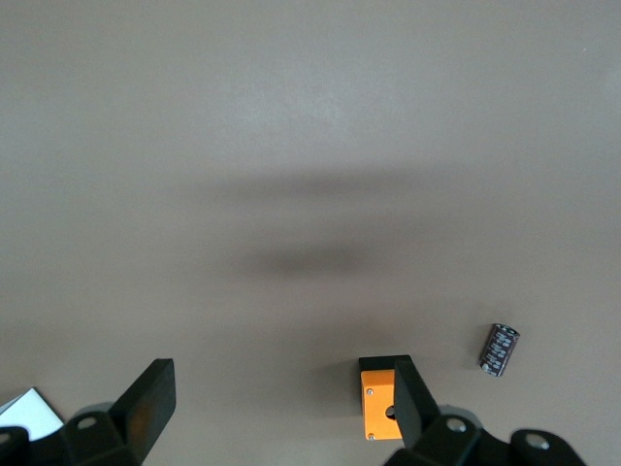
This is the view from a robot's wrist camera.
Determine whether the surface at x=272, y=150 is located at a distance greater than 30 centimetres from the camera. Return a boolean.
true
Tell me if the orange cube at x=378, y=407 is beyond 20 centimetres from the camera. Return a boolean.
true
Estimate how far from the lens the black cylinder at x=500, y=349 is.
47.9 centimetres
